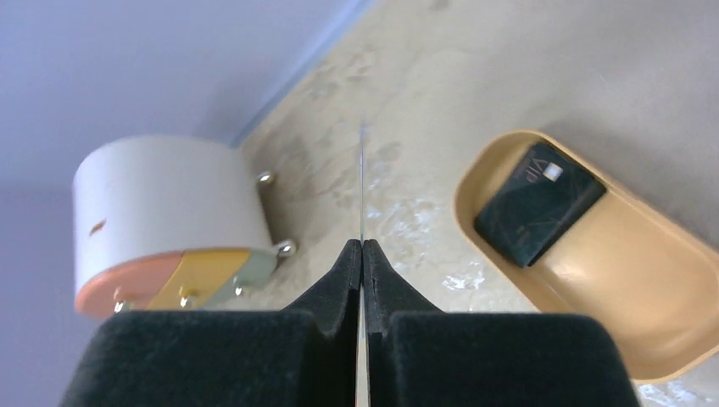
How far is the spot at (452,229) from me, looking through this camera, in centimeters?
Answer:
The distance from the camera to the spot at (452,229) is 36.6 centimeters.
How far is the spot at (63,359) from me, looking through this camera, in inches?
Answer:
Relative to the camera, the spot at (63,359) sits at a depth of 25.3 inches.
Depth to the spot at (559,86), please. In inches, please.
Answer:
In camera coordinates, the spot at (559,86) has a depth of 11.8 inches.
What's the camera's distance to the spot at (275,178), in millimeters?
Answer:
The camera is separated from the spot at (275,178) by 587 millimeters.
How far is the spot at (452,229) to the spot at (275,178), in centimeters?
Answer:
The spot at (452,229) and the spot at (275,178) sit about 32.6 centimeters from each other.
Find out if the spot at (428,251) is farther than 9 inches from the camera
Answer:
Yes.
